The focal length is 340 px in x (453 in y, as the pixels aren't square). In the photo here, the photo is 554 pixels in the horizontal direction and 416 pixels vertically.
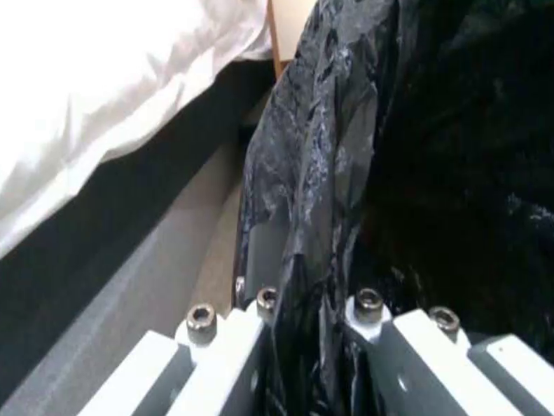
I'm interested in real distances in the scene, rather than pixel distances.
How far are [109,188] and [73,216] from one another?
0.185 feet

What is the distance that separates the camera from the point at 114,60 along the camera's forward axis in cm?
36.8

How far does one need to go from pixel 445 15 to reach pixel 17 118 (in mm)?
316

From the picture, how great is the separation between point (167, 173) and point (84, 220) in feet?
0.511

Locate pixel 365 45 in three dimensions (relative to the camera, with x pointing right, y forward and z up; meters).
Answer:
(0.029, 0.116, 0.041)

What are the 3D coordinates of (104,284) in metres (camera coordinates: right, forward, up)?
(-0.226, 0.441, -0.075)

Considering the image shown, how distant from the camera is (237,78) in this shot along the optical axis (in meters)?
0.698

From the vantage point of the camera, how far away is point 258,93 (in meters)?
0.816

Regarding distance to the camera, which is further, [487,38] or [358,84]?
[487,38]

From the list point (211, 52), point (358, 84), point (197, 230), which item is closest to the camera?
point (358, 84)

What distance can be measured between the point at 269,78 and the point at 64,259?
59.3 cm

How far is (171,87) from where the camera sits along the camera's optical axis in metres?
0.465

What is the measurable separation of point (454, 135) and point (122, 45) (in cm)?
34.6

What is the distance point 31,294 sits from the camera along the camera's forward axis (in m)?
0.348

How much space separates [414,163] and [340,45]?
9.6cm

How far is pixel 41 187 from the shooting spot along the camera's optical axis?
1.010 feet

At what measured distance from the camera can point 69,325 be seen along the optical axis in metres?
0.394

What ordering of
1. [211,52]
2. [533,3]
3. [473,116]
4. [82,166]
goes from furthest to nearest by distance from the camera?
[211,52]
[82,166]
[473,116]
[533,3]

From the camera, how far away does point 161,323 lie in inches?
21.55

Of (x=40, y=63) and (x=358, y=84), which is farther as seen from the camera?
(x=40, y=63)

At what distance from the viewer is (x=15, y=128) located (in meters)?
0.278

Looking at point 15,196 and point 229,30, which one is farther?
point 229,30

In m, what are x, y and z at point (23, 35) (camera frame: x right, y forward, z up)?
(-0.215, 0.287, 0.110)
